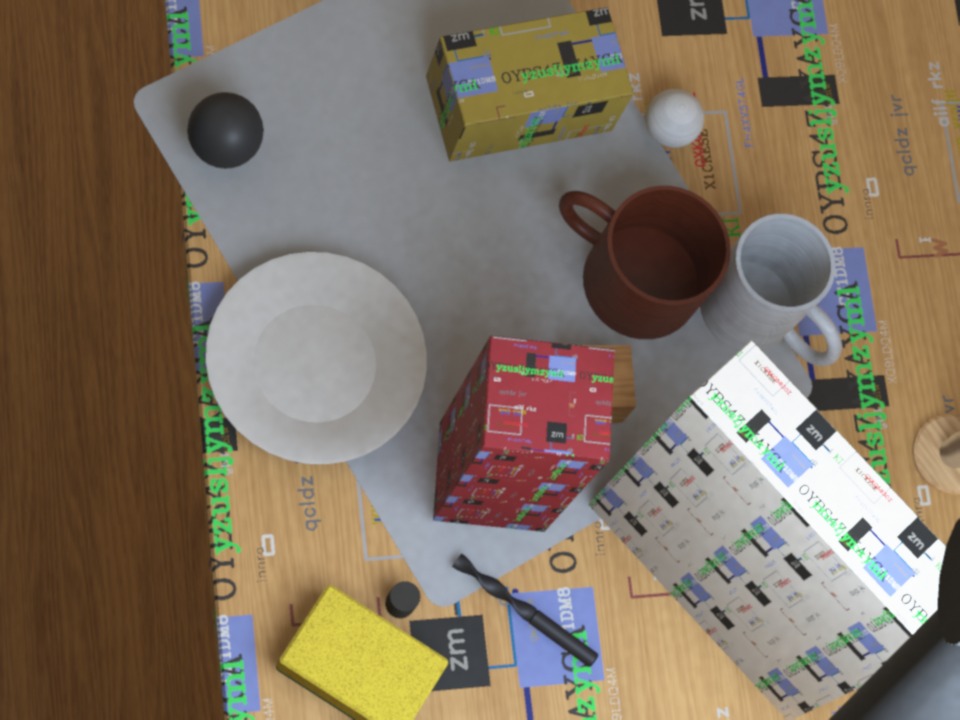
Prompt: How far from the camera would you say the mug seen at (781, 278) is?
Response: 1.66 meters

Prompt: From where this photo was taken, how far away is the box seen at (528, 83)?
Response: 1.60 meters

Prompt: How far off is the plate seen at (316, 358) from whoever took this picture?
Response: 1.59 meters

